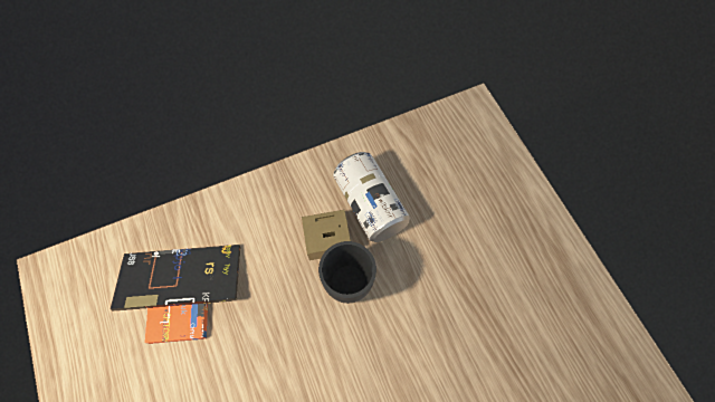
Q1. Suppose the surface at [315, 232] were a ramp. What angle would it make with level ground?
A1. 0°

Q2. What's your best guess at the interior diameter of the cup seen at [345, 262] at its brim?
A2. 6cm

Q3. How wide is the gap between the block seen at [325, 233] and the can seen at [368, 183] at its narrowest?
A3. 1cm

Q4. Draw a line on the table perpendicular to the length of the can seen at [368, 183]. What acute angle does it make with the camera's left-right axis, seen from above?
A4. 28°

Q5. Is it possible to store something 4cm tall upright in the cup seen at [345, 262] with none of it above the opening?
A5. Yes

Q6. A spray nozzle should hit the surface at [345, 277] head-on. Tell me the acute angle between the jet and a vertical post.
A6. 0°

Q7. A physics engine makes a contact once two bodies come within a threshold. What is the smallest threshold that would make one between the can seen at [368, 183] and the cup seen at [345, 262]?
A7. 3cm

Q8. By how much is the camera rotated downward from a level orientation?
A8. 68°

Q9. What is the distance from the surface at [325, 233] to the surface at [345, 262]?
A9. 5cm

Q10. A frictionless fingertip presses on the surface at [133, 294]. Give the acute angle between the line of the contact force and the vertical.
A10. 14°

